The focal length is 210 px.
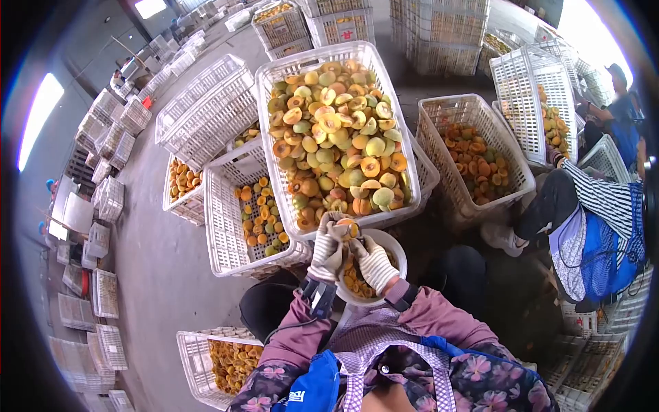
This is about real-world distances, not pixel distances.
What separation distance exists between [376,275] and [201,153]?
932mm

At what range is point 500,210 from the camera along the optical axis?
0.69 meters

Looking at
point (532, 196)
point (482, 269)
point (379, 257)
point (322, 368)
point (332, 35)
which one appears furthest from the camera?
point (332, 35)

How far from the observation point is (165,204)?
87.6 cm

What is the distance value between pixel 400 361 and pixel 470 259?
324 mm

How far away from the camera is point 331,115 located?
0.46m

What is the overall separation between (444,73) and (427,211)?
109.7 centimetres

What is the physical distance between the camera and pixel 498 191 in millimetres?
711

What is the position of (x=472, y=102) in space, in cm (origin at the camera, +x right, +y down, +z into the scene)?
(63.5, -51.4, 75.4)

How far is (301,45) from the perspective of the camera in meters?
1.24

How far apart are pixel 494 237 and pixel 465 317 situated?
0.63m

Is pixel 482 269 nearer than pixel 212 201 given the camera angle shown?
Yes

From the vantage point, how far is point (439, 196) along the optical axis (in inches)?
34.61

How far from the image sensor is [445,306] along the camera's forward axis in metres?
0.33

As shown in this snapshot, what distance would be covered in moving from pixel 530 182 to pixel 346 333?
32.02 inches

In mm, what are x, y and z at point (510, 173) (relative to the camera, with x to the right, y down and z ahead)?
(745, -161, 674)

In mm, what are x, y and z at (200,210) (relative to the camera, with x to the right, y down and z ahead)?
(-780, -6, 1002)

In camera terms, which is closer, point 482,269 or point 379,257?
point 379,257

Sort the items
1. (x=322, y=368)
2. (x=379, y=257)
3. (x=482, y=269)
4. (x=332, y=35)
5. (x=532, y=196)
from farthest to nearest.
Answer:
(x=332, y=35)
(x=532, y=196)
(x=482, y=269)
(x=379, y=257)
(x=322, y=368)

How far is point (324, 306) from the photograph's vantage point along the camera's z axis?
1.166 ft

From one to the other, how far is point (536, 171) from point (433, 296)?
745 millimetres

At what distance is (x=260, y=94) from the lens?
1.602 ft

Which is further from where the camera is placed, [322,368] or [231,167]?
[231,167]
